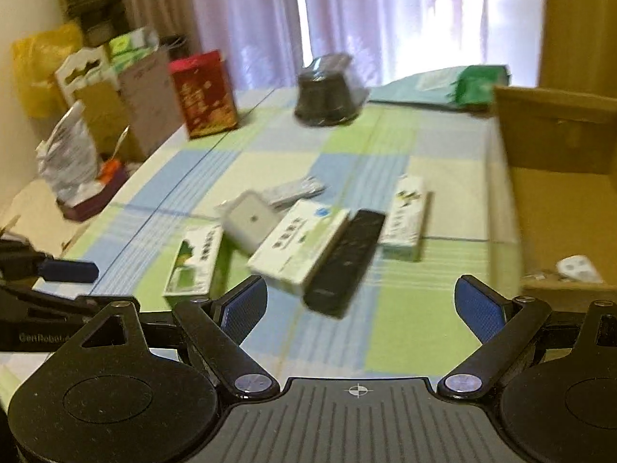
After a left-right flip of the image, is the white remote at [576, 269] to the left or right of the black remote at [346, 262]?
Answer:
left
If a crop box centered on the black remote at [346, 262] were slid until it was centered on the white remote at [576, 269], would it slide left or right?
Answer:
right
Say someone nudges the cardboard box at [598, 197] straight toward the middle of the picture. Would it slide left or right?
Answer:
left
